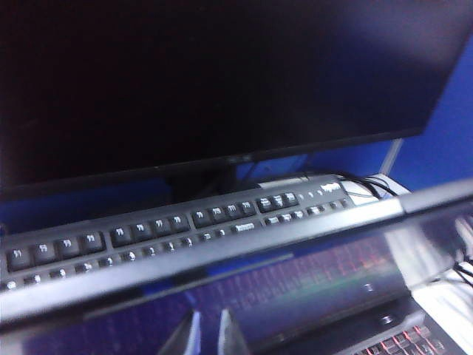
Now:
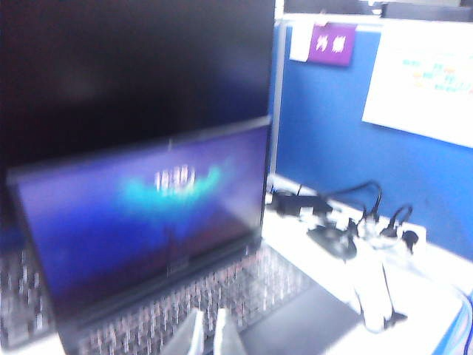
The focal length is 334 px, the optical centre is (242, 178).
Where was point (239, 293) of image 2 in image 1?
out of view
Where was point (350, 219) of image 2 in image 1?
out of view
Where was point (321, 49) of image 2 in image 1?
out of view
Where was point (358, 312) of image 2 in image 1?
out of view
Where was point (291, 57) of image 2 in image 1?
out of view
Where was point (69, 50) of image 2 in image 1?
out of view
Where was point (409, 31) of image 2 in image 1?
out of view
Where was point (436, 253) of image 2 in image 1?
out of view
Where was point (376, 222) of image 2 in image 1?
out of view
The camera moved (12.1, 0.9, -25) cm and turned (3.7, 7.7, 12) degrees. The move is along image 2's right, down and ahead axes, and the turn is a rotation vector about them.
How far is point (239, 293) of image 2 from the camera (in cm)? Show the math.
Match in image 1: out of view, so can't triangulate
Depth ≈ 51.3 cm
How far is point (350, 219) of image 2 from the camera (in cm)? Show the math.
Match in image 1: out of view, so can't triangulate
Depth ≈ 74.9 cm
